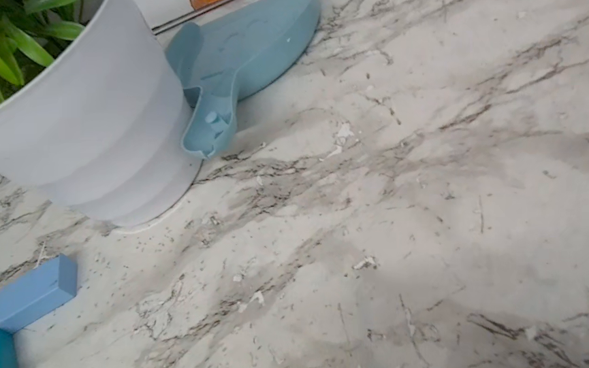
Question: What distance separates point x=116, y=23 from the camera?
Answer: About 25.1 centimetres

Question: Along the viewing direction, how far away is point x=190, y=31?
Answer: About 44.3 centimetres

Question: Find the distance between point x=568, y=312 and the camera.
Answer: About 17.8 centimetres

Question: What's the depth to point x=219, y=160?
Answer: About 33.0 centimetres

